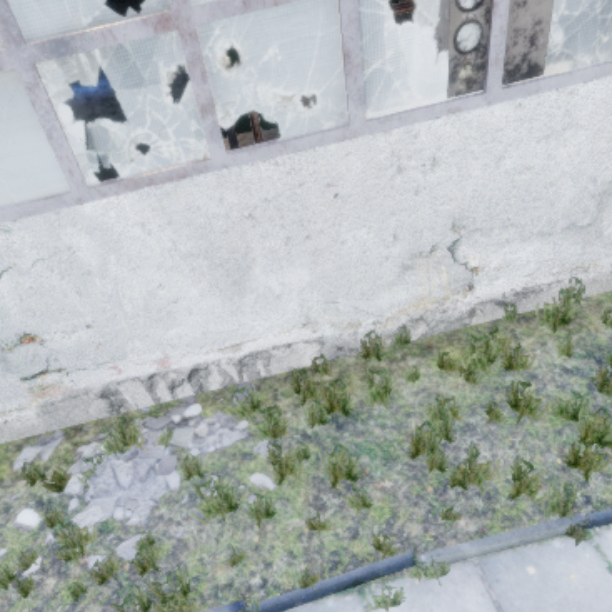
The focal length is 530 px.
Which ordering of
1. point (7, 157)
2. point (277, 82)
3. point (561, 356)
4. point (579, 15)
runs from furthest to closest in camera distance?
point (277, 82) > point (7, 157) > point (561, 356) > point (579, 15)

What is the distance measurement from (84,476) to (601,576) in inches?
194

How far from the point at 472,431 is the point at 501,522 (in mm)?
1048

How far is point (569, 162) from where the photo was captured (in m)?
5.80

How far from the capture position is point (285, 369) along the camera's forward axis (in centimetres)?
663

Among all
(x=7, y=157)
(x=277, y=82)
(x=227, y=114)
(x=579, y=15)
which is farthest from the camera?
(x=277, y=82)

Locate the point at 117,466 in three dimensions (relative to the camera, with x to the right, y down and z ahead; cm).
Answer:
(-206, 175, 559)

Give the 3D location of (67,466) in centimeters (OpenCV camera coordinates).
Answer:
(-277, 186, 591)

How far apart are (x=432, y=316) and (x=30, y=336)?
4624 millimetres

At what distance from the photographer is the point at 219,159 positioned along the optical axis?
16.4ft

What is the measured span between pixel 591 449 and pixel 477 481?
3.43ft

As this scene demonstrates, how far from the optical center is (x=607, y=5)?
8.76 metres

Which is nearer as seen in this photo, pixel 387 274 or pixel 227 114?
pixel 227 114

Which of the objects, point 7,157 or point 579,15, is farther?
point 7,157

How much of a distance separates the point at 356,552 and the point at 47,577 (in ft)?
9.75

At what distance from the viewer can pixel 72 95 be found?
9020 millimetres

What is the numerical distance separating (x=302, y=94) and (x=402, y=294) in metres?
10.4

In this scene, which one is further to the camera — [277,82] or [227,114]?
[277,82]

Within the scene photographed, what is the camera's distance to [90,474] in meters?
5.56

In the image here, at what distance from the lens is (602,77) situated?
5.37m

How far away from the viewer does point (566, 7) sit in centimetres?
969

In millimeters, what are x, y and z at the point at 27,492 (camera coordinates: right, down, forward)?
(-3125, 2101, 5678)

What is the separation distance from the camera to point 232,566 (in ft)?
15.4
